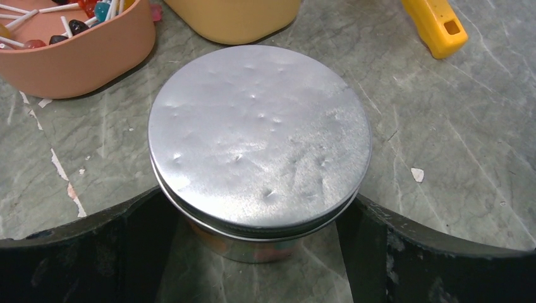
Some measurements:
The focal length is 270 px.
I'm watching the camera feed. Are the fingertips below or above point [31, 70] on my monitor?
The fingertips appear below point [31, 70] in the 2D image.
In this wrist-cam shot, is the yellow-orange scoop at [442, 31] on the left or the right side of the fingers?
Right.
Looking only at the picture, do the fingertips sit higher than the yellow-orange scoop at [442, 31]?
No.
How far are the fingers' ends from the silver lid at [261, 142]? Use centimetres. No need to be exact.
roughly 6 cm
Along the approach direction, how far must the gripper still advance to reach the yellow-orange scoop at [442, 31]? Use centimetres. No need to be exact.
Still 13 cm.
